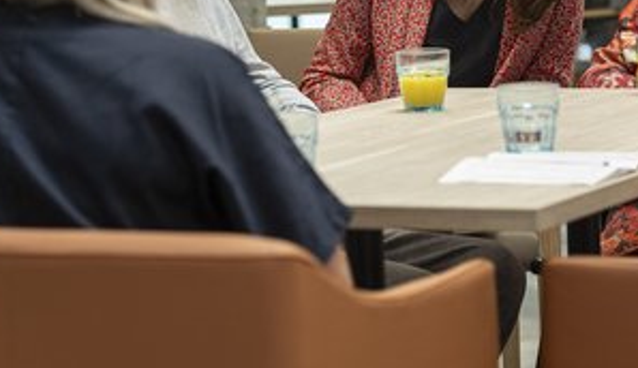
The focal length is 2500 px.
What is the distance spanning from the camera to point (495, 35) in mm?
4729

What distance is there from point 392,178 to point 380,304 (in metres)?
0.62

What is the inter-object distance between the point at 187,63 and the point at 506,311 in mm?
1391

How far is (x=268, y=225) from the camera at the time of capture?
2632 millimetres

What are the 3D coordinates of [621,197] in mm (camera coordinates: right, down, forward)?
(377, 17, 3111)

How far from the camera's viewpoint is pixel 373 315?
2624 millimetres

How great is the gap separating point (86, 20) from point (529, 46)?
84.8 inches

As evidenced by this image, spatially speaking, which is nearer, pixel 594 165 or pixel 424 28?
pixel 594 165

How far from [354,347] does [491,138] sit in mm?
1094

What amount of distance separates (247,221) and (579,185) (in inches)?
24.0

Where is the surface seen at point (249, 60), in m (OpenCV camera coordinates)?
(-0.12, -0.22, 4.49)

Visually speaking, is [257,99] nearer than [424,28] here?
Yes

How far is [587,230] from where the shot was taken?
407cm

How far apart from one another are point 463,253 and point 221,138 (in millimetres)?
1571

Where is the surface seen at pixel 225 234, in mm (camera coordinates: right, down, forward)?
(-96, 52, 2572)

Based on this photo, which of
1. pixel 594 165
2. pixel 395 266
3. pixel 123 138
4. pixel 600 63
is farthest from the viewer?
pixel 600 63

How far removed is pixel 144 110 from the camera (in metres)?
2.58

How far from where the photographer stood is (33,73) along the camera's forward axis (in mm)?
2628

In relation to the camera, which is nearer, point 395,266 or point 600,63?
point 395,266

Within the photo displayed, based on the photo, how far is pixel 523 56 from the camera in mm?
4698

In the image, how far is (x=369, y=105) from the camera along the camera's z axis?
415 cm

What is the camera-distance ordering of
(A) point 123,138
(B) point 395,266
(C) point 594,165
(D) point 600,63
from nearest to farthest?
(A) point 123,138, (C) point 594,165, (B) point 395,266, (D) point 600,63

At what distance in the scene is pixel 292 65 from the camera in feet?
16.9
